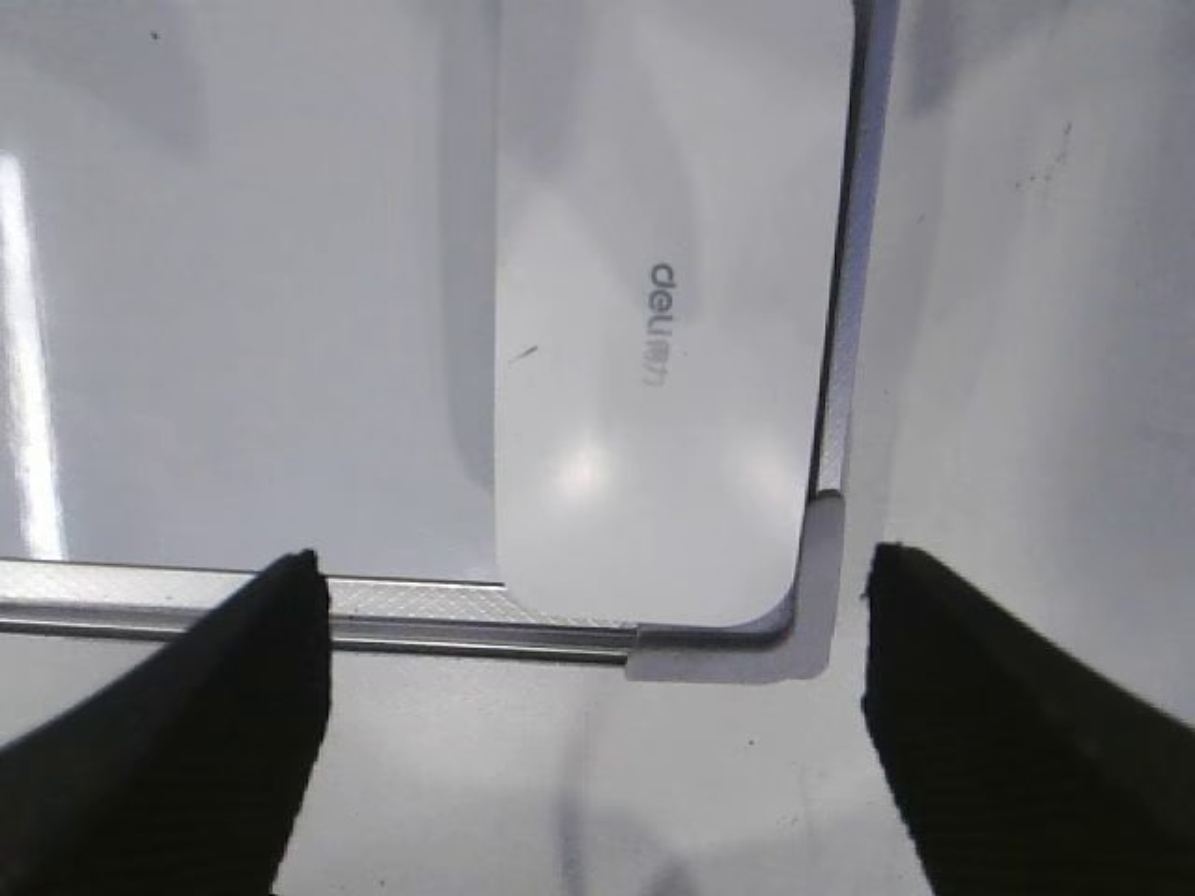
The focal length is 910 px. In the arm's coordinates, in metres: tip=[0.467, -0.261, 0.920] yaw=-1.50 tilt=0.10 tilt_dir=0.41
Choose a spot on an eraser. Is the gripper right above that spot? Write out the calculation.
Eraser: at (654, 318)
Going straight down, the gripper lands at: (597, 415)
Offset right in the picture ≈ 0.012 m
Offset up in the picture ≈ 0.021 m
Picture right, in the arm's axes = (cos(yaw), sin(yaw)) = (cos(-1.50), sin(-1.50)) = (0.071, -0.997)
Picture up, in the arm's axes = (-sin(yaw), cos(yaw)) = (0.997, 0.071)
Move = offset right × picture right + offset up × picture up = 0.012 × (0.071, -0.997) + 0.021 × (0.997, 0.071) = (0.022, -0.010) m
Goal = tip + move = (0.467, -0.261) + (0.022, -0.010) = (0.489, -0.271) m
Length of the move = √(0.022² + (-0.010)²) = 0.024 m
Lined up (within 0.02 m)? 0.024 ≥ 0.02, so no
